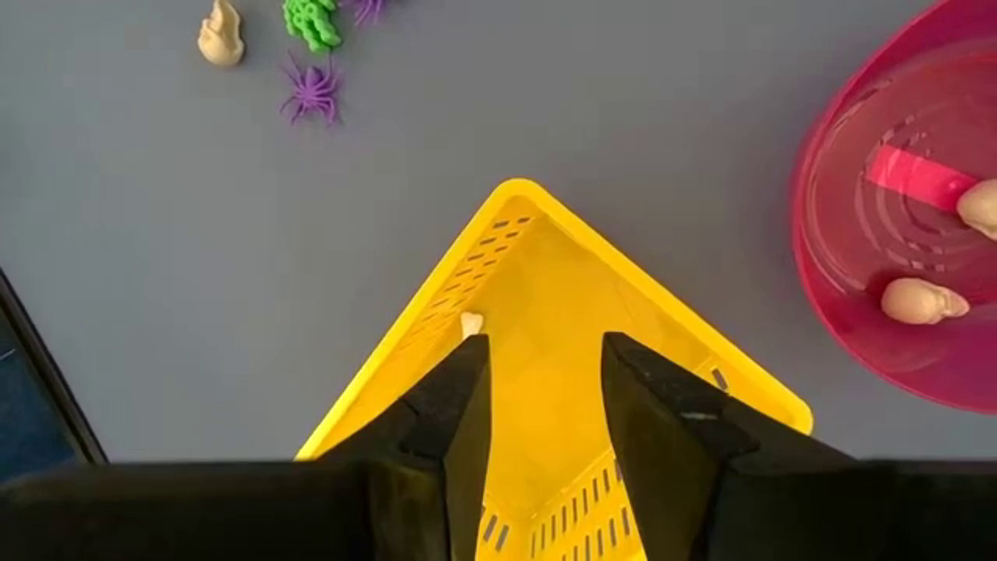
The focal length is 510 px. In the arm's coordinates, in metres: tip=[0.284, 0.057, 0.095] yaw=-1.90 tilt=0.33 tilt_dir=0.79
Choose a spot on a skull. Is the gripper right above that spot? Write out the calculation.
Skull: at (919, 303)
Going straight down, the gripper lands at: (596, 273)
Offset right in the image ≈ 0.105 m
Offset up in the image ≈ -0.001 m
Image right, in the arm's axes = (cos(yaw), sin(yaw)) = (cos(-1.90), sin(-1.90)) = (-0.323, -0.946)
Image up, in the arm's axes = (-sin(yaw), cos(yaw)) = (0.946, -0.323)
Move = offset right · image right + offset up · image up = 0.105 · (-0.323, -0.946) + (-0.001) · (0.946, -0.323) = (-0.035, -0.099) m
Target = tip + move = (0.284, 0.057) + (-0.035, -0.099) = (0.249, -0.042) m
Distance to move = √((-0.035)² + (-0.099)²) = 0.105 m
Lined up (within 0.02 m)? 0.105 ≥ 0.02, so no
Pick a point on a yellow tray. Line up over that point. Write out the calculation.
Yellow tray: at (531, 271)
Going straight down, the gripper lands at: (596, 273)
Offset right in the image ≈ -0.025 m
Offset up in the image ≈ 0.000 m
Image right, in the arm's axes = (cos(yaw), sin(yaw)) = (cos(-1.90), sin(-1.90)) = (-0.323, -0.946)
Image up, in the arm's axes = (-sin(yaw), cos(yaw)) = (0.946, -0.323)
Move = offset right · image right + offset up · image up = -0.025 · (-0.323, -0.946) + 0.000 · (0.946, -0.323) = (0.008, 0.024) m
Target = tip + move = (0.284, 0.057) + (0.008, 0.024) = (0.292, 0.081) m
Distance to move = √(0.008² + 0.024²) = 0.025 m
Lined up already (within 0.02 m)? 0.025 ≥ 0.02, so no
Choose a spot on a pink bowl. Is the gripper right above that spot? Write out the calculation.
Pink bowl: at (898, 148)
Going straight down, the gripper lands at: (596, 273)
Offset right in the image ≈ 0.096 m
Offset up in the image ≈ 0.048 m
Image right, in the arm's axes = (cos(yaw), sin(yaw)) = (cos(-1.90), sin(-1.90)) = (-0.323, -0.946)
Image up, in the arm's axes = (-sin(yaw), cos(yaw)) = (0.946, -0.323)
Move = offset right · image right + offset up · image up = 0.096 · (-0.323, -0.946) + 0.048 · (0.946, -0.323) = (0.014, -0.106) m
Target = tip + move = (0.284, 0.057) + (0.014, -0.106) = (0.298, -0.049) m
Distance to move = √(0.014² + (-0.106)²) = 0.107 m
Lined up (within 0.02 m)? 0.107 ≥ 0.02, so no
